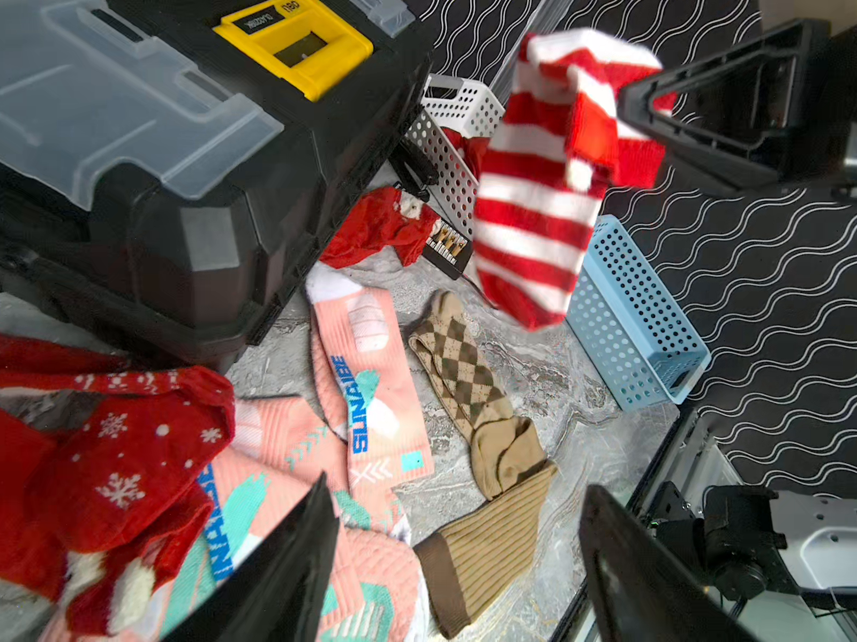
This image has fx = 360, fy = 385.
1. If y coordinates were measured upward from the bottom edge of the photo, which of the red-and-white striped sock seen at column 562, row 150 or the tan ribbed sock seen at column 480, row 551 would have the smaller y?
the tan ribbed sock
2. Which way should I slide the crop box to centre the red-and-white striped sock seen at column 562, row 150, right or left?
right
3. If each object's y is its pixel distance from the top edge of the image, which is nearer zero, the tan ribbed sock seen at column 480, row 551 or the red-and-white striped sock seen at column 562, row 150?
the red-and-white striped sock
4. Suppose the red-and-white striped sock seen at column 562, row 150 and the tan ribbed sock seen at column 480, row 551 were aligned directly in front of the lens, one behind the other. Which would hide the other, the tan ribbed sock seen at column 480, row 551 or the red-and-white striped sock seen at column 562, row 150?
the red-and-white striped sock
